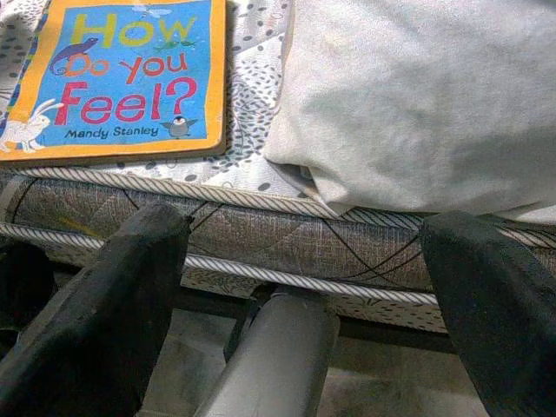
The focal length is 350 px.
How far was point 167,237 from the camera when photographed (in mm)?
80

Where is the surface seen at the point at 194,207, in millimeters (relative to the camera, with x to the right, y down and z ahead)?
(-58, 0, 245)

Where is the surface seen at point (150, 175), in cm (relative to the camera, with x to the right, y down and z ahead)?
(-9.0, -2.2, 25.2)

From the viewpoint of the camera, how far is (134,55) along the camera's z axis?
302 millimetres

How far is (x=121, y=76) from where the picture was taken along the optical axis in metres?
0.291

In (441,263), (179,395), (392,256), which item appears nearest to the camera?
(441,263)

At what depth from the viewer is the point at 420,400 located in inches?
20.11

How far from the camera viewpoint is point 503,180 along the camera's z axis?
16.9 centimetres

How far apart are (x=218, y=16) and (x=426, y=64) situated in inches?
9.19

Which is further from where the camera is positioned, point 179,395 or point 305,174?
point 179,395

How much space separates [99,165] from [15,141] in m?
0.065

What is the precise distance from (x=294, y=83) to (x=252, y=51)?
0.423 ft

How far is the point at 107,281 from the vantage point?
0.200ft

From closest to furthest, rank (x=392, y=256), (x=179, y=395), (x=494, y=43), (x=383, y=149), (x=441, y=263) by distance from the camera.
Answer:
1. (x=441, y=263)
2. (x=494, y=43)
3. (x=383, y=149)
4. (x=392, y=256)
5. (x=179, y=395)

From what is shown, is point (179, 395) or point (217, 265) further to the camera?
point (179, 395)

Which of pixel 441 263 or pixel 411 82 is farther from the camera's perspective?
pixel 411 82

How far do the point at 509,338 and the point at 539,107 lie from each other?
0.118 m

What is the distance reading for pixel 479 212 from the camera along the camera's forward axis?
0.625 ft

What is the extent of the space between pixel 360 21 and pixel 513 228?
0.462ft

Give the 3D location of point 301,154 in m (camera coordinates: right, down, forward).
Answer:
(0.014, -0.030, 0.204)

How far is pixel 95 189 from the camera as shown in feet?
0.835

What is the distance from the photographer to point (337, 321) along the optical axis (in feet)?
0.973

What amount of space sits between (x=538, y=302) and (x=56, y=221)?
1.041 feet
